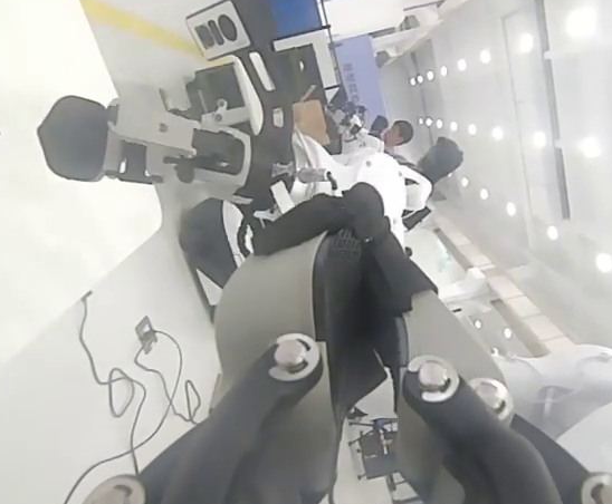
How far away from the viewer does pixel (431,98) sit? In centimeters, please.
Pixel (431,98) sits about 738.6 centimeters away.
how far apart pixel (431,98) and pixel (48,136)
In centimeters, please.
They're about 771.8 centimeters apart.
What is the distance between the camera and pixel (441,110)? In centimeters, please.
739.5 centimeters or so.
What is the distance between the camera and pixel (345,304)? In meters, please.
The camera is 0.127 meters from pixel (345,304).
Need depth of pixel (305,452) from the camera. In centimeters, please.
Somewhere near 9.6 centimeters.
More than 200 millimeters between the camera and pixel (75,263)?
Yes
